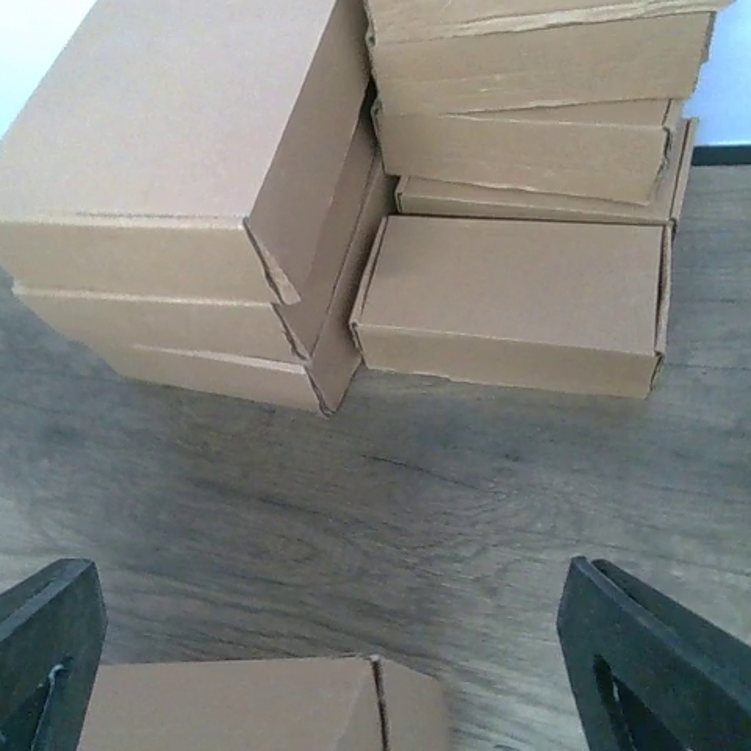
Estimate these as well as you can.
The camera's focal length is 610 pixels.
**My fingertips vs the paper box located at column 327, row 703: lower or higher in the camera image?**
The fingertips are higher in the camera image.

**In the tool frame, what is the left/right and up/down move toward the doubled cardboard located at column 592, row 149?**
The sideways and vertical offset from the gripper's axis to the doubled cardboard located at column 592, row 149 is 15.6 cm to the right and 4.0 cm up.

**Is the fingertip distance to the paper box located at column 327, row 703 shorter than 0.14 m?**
Yep

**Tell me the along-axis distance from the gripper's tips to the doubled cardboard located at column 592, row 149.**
About 31.6 cm, forward only.

